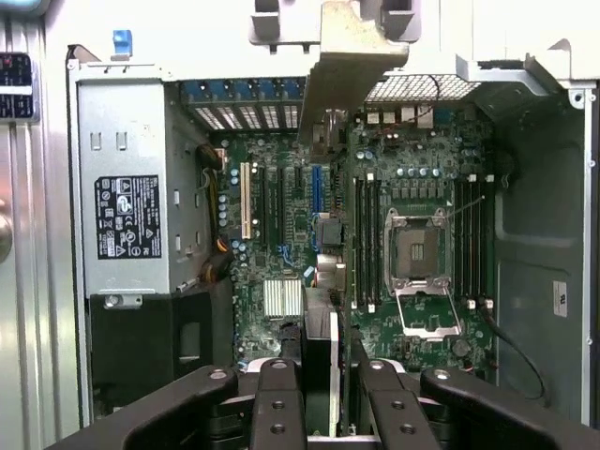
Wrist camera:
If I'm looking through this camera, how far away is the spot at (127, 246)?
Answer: 28.4 cm
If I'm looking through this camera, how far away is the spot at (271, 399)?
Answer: 8.7 cm
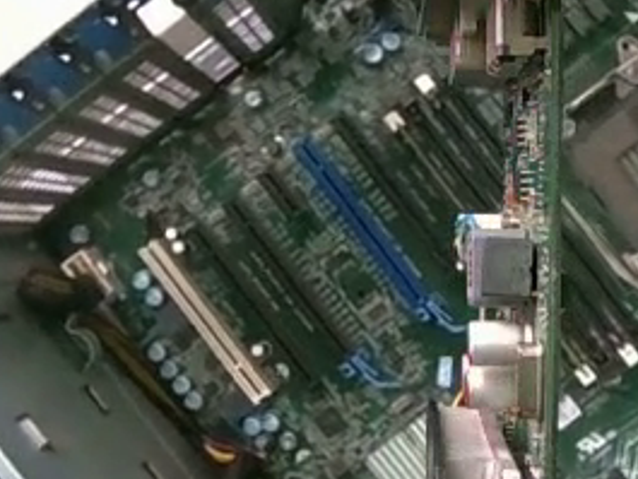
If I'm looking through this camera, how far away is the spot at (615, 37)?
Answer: 41.5 cm
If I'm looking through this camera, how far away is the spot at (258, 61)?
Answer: 43.3 cm
